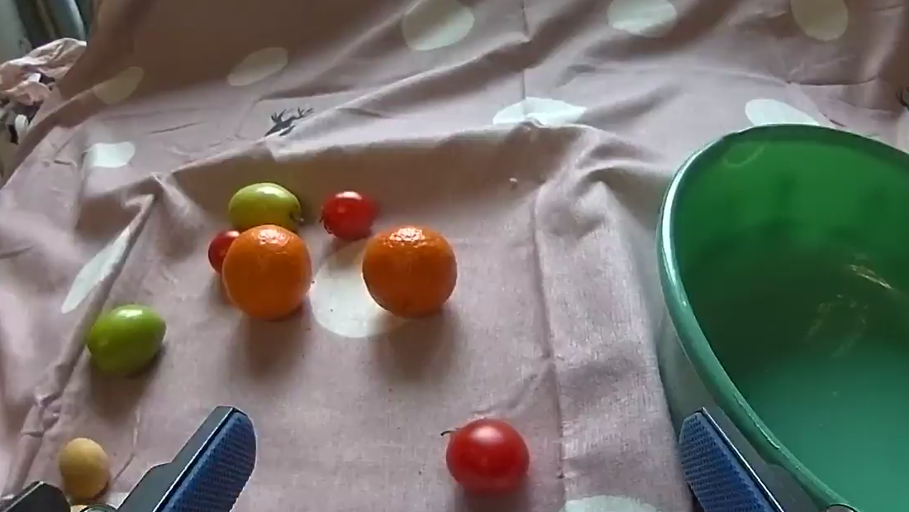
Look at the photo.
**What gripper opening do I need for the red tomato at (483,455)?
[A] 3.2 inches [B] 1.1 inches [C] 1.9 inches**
[B] 1.1 inches

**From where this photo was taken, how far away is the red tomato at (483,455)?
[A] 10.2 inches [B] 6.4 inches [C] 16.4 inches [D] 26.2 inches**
[B] 6.4 inches

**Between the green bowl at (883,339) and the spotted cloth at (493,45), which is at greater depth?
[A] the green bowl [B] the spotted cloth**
[B] the spotted cloth

